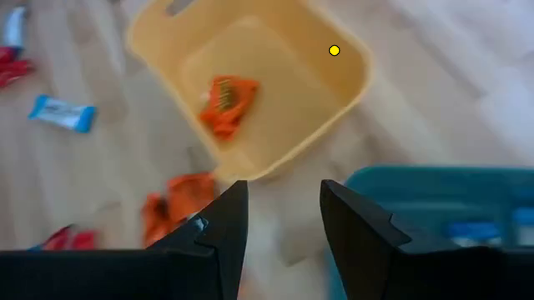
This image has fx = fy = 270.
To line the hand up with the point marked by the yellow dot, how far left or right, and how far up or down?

right by 47 millimeters, then up by 53 millimeters

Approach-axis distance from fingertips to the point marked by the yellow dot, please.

145 millimeters

